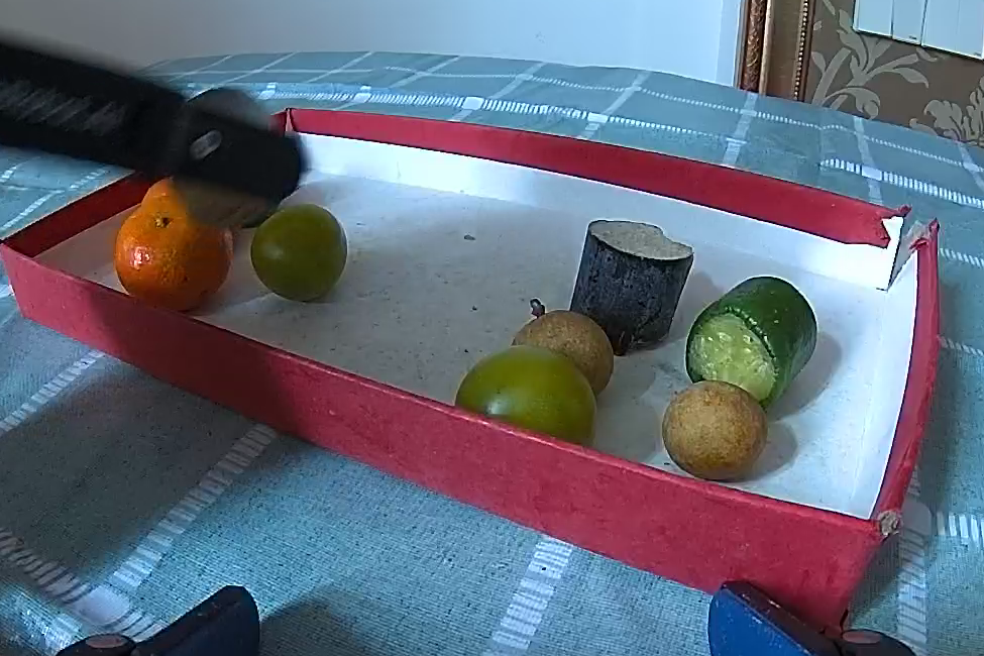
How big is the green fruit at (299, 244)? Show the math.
True size ≈ 3.4 cm
Edges: (286, 299), (310, 204)
Size in pixels = √((310 − 286)² + (299 − 204)²) = 98 px
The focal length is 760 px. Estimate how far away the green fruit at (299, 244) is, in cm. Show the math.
Distance from the camera = focal length × true size ÷ size in pixels = 760 × 3.4 ÷ 98 = 26.4 cm
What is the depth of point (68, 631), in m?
0.148
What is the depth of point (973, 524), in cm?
17.5
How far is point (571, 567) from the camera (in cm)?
16.9
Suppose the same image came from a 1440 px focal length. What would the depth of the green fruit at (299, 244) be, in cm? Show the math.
Distance from the camera = focal length × true size ÷ size in pixels = 1440 × 3.4 ÷ 98 = 50.0 cm
